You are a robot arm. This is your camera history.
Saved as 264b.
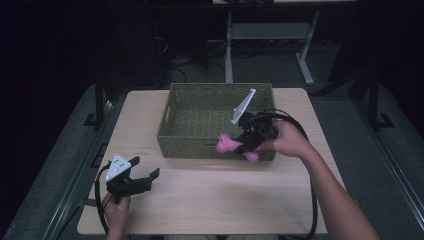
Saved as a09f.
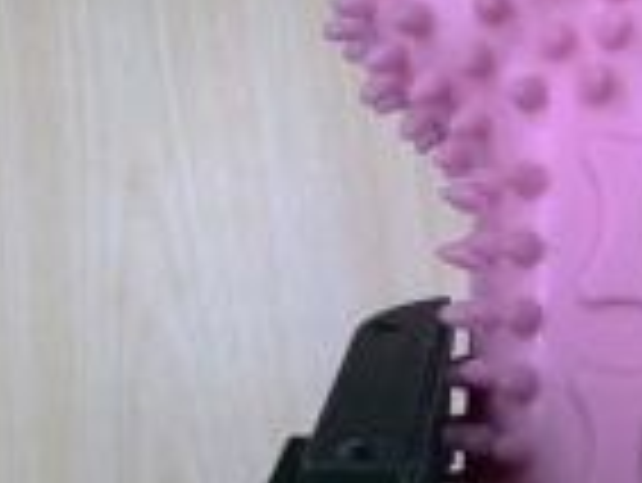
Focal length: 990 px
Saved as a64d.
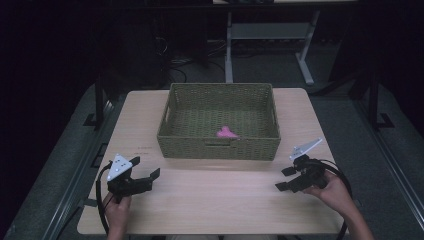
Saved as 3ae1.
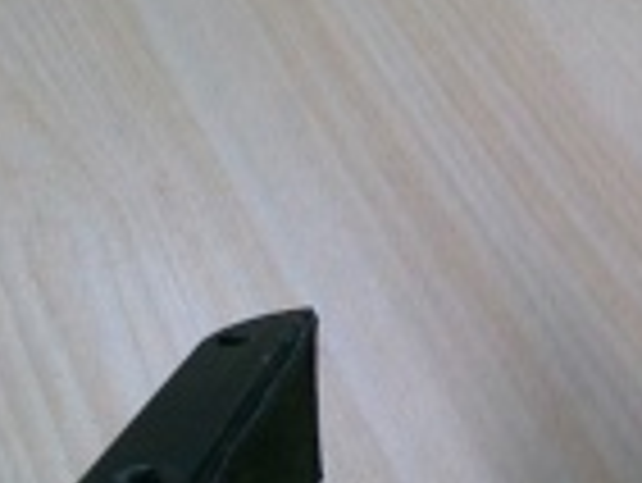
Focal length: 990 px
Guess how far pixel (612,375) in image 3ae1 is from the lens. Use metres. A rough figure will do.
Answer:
Roughly 0.14 metres.
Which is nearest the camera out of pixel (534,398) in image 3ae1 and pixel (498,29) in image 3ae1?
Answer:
Pixel (534,398) in image 3ae1.
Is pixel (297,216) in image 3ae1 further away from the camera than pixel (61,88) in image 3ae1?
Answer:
No.
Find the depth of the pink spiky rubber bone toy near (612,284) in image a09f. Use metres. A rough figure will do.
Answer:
Roughly 0.07 metres.
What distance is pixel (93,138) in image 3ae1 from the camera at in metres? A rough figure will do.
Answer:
Roughly 0.20 metres.
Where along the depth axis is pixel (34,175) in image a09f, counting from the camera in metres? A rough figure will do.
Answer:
Roughly 0.30 metres.
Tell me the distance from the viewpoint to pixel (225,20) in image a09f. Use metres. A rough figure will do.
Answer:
Roughly 0.30 metres.
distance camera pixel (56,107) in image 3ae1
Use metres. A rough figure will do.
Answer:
Roughly 0.20 metres.
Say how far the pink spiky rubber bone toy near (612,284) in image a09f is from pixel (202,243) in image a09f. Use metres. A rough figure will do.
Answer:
Roughly 0.22 metres.
